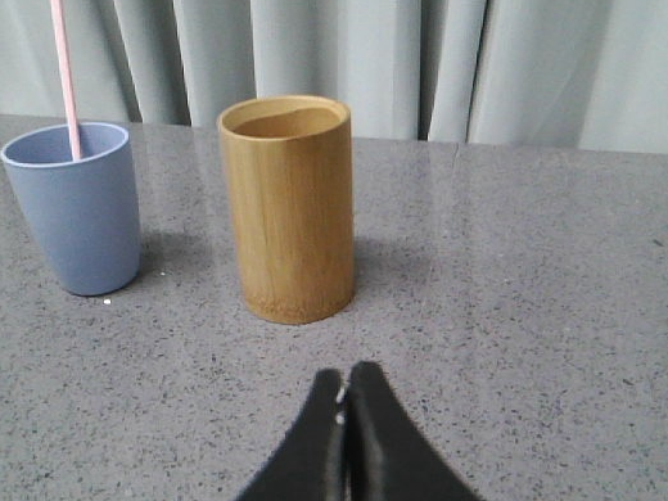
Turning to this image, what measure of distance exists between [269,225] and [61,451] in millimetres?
161

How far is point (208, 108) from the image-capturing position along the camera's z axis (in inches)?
29.73

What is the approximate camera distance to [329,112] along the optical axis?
0.40 meters

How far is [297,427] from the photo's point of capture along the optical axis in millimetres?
91

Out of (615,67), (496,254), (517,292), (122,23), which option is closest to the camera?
(517,292)

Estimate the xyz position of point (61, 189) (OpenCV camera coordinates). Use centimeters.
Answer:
(-16.7, -3.7, 39.2)

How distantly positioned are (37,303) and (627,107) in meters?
0.57

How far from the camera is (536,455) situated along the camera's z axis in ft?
1.04

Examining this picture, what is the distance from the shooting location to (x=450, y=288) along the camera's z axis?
1.456ft

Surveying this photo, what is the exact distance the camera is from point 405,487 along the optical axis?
7.4 centimetres

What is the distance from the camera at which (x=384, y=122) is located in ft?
2.28

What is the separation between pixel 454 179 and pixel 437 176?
16 millimetres

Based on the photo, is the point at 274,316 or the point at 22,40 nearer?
the point at 274,316

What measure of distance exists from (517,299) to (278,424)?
0.615ft

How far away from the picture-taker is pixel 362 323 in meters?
0.41

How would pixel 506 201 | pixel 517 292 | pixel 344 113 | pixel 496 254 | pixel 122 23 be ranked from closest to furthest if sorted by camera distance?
pixel 344 113
pixel 517 292
pixel 496 254
pixel 506 201
pixel 122 23

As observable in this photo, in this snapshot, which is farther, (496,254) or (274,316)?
(496,254)

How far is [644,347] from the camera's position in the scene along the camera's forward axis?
0.38 m

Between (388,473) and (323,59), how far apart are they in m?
0.67

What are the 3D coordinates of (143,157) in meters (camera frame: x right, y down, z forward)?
(-0.201, -0.098, 0.672)

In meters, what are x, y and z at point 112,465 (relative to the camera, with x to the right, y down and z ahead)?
(-0.110, 0.107, 0.321)

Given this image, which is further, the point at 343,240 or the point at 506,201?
the point at 506,201

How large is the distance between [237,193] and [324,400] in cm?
28.6
